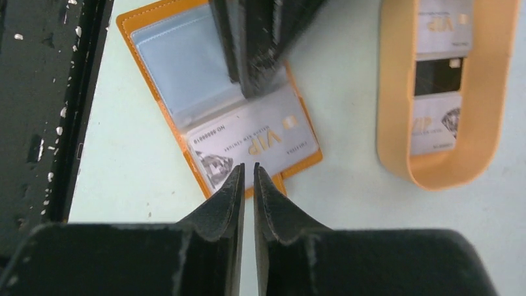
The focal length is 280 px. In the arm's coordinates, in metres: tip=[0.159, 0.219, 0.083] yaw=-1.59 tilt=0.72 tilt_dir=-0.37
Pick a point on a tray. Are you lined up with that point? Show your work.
Tray: pixel (393, 113)
Where the gripper would land, going straight down: (223, 142)
Offset right in the image ≈ 0.139 m
Offset up in the image ≈ 0.020 m
Image right, in the arm's axes = (cos(yaw), sin(yaw)) = (cos(-1.59), sin(-1.59)) = (-0.019, -1.000)
Image up, in the arm's axes = (-sin(yaw), cos(yaw)) = (1.000, -0.019)
Move = offset right × image right + offset up × image up = 0.139 × (-0.019, -1.000) + 0.020 × (1.000, -0.019) = (0.017, -0.139) m
Goal = tip + move = (0.159, 0.219) + (0.017, -0.139) = (0.176, 0.080) m
Distance to move = √(0.017² + (-0.139)²) = 0.140 m
Lined up (within 0.02 m)? 0.140 ≥ 0.02, so no
